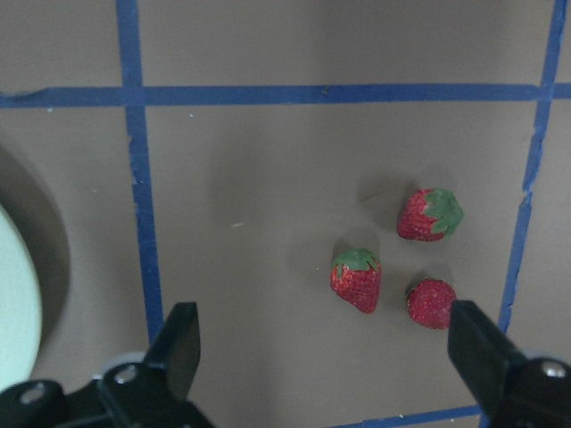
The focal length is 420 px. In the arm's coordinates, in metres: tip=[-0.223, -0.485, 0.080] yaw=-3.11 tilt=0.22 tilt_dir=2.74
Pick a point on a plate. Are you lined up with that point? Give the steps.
Plate: pixel (20, 300)
Spot straight below the gripper: (283, 231)
Error right in the picture ≈ -0.140 m
Error up in the picture ≈ -0.020 m
Picture right, in the arm's axes = (cos(yaw), sin(yaw)) = (cos(-3.11), sin(-3.11)) = (-1.000, -0.032)
Picture up, in the arm's axes = (-sin(yaw), cos(yaw)) = (0.032, -1.000)
Move = error right × picture right + error up × picture up = -0.140 × (-1.000, -0.032) + (-0.020) × (0.032, -1.000) = (0.139, 0.024) m
Goal = tip + move = (-0.223, -0.485) + (0.139, 0.024) = (-0.084, -0.461) m
Length of the move = √(0.139² + 0.024²) = 0.141 m
Lined up (within 0.02 m)? 0.141 ≥ 0.02, so no
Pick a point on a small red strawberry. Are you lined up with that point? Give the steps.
Small red strawberry: pixel (355, 269)
Spot straight below the gripper: (283, 231)
Error right in the picture ≈ 0.037 m
Error up in the picture ≈ -0.017 m
Picture right, in the arm's axes = (cos(yaw), sin(yaw)) = (cos(-3.11), sin(-3.11)) = (-1.000, -0.032)
Picture up, in the arm's axes = (-sin(yaw), cos(yaw)) = (0.032, -1.000)
Move = error right × picture right + error up × picture up = 0.037 × (-1.000, -0.032) + (-0.017) × (0.032, -1.000) = (-0.038, 0.016) m
Goal = tip + move = (-0.223, -0.485) + (-0.038, 0.016) = (-0.261, -0.469) m
Length of the move = √((-0.038)² + 0.016²) = 0.041 m
Lined up (within 0.02 m)? 0.041 ≥ 0.02, so no
